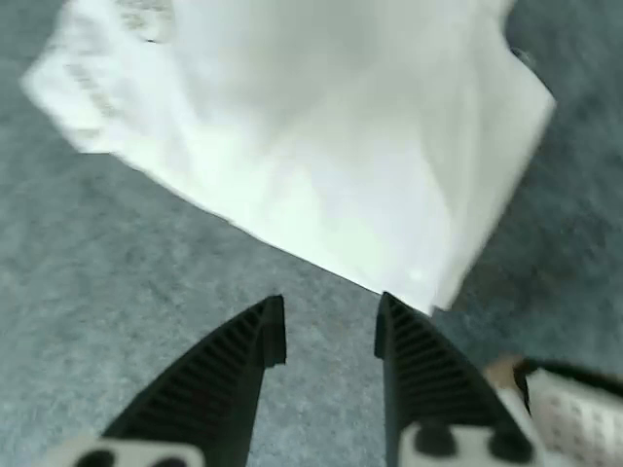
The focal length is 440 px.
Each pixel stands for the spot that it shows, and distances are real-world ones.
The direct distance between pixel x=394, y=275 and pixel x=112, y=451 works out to 0.17 meters.
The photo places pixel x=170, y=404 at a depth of 0.09 meters.
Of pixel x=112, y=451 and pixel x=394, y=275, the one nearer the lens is pixel x=112, y=451.
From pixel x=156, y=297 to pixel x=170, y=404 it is 0.17 meters.
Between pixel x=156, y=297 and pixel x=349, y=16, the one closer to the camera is pixel x=349, y=16.
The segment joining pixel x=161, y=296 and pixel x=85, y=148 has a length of 0.09 meters.
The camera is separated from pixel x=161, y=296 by 0.24 meters.
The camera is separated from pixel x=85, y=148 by 0.22 meters.
